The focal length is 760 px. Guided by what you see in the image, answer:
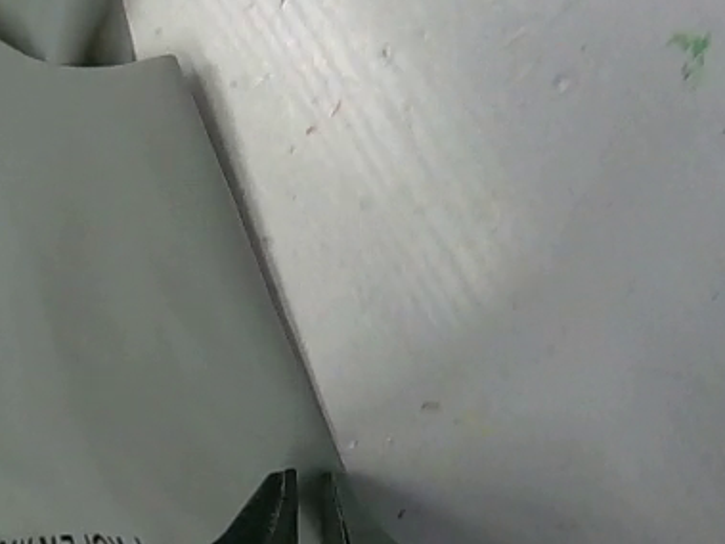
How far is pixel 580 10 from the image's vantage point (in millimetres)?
116

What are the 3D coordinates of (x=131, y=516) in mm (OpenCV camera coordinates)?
(-56, 58, 173)

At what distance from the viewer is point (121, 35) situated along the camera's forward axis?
149 mm

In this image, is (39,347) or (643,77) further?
(39,347)

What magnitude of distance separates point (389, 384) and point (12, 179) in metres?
0.10

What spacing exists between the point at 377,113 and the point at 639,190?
44mm

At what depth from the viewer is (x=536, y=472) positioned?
0.432ft

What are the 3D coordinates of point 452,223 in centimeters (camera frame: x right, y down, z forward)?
(1.5, -0.8, 13.0)

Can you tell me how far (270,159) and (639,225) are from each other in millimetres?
65

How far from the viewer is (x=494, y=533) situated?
0.14 meters

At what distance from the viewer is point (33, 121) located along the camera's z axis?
0.16m

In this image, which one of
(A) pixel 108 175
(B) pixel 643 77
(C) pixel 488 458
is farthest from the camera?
(A) pixel 108 175

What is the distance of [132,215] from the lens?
0.510 ft

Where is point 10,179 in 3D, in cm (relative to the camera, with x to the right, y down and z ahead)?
(-7.9, -2.1, 16.7)

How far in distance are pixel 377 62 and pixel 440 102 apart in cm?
1.3

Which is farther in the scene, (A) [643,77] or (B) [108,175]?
(B) [108,175]

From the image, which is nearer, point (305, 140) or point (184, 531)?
point (305, 140)

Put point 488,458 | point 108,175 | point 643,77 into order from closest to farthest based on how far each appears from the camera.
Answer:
point 643,77 < point 488,458 < point 108,175

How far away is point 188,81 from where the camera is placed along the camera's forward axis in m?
0.14

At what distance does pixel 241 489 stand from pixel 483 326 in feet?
0.21

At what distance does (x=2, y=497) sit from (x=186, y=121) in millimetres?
119

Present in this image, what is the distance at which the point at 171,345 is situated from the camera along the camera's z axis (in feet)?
0.52

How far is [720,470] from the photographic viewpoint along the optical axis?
120 millimetres
